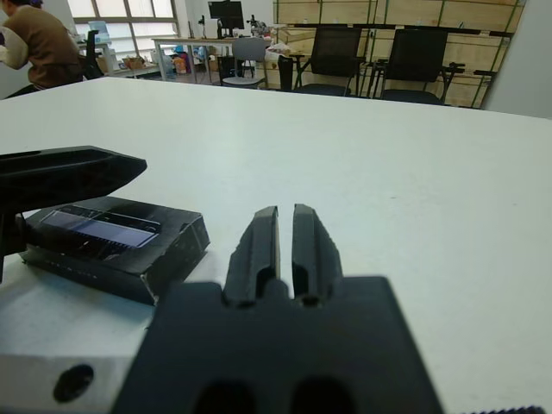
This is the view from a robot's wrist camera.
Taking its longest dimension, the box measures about 10.1 centimetres.
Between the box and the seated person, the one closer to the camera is the box.
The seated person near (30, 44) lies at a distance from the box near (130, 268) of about 251.2 centimetres.
